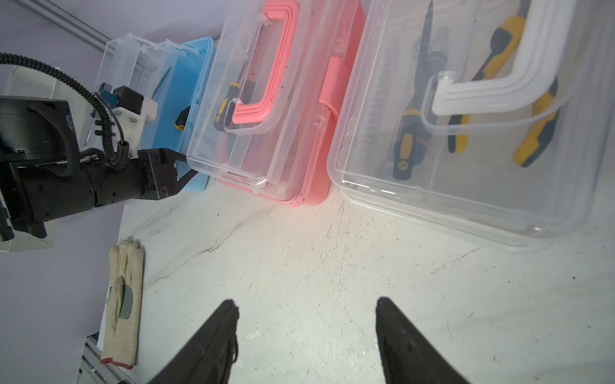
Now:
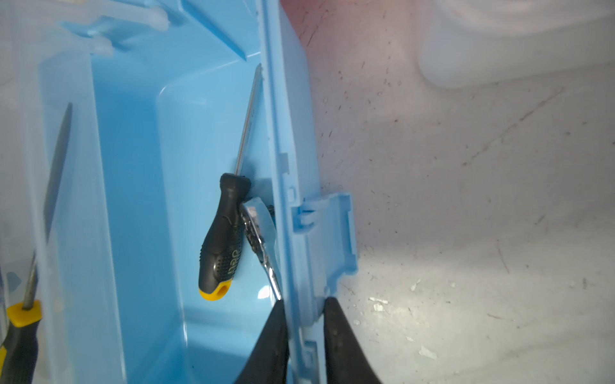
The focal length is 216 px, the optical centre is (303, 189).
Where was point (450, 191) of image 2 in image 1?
[423, 286]
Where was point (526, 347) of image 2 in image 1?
out of view
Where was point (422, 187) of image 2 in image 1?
[408, 280]
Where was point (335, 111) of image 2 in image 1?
[365, 226]
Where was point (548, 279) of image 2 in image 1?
[474, 351]
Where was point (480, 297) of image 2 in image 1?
hidden
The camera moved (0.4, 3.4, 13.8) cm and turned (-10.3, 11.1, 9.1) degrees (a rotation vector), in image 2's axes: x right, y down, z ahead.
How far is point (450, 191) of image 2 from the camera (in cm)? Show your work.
In image 1: (423, 286)
Lens distortion: small, but non-square pixels can throw off triangulation
Estimated depth ≈ 12.8 cm
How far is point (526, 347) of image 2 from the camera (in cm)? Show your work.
In image 1: out of view, so can't triangulate
Estimated depth ≈ 11.9 cm
